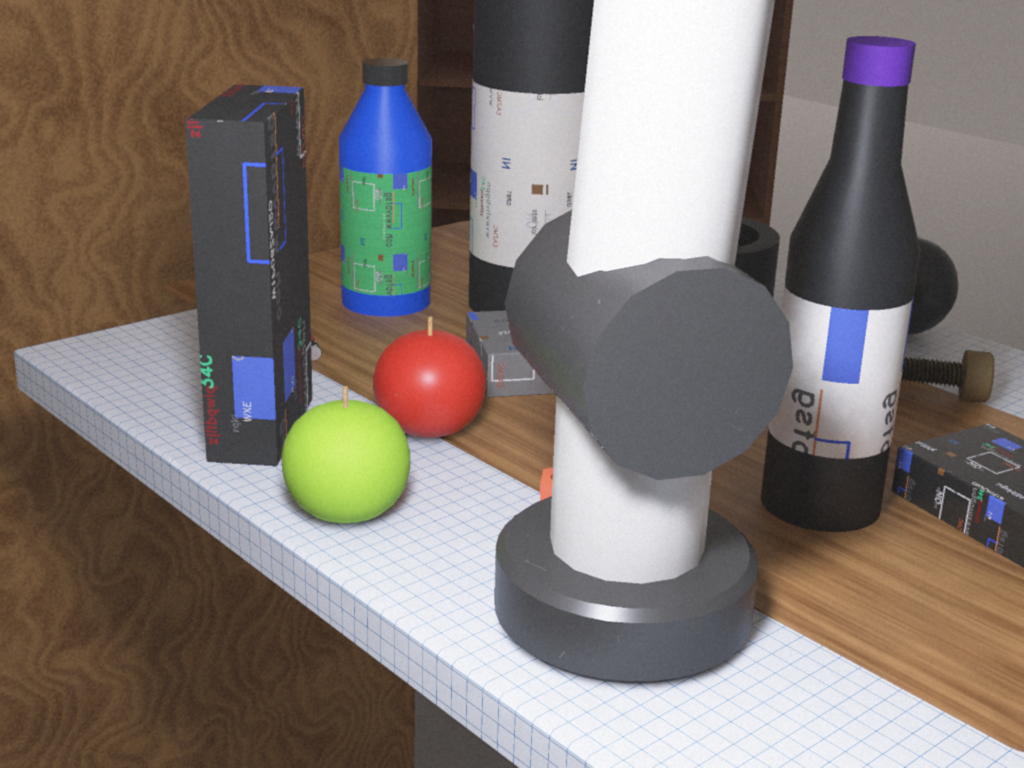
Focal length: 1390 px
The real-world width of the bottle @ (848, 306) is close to 58 millimetres.
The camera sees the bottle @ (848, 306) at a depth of 632 millimetres.
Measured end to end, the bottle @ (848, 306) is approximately 234 millimetres.
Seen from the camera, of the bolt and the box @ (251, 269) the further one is the bolt.
